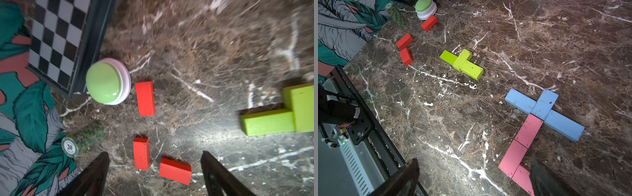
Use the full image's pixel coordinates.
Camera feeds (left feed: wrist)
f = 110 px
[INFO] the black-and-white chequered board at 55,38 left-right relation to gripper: Left.
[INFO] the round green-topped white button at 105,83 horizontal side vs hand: Left.
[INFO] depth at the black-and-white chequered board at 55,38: 20.2 cm.
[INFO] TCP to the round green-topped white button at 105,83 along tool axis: 12.2 cm.
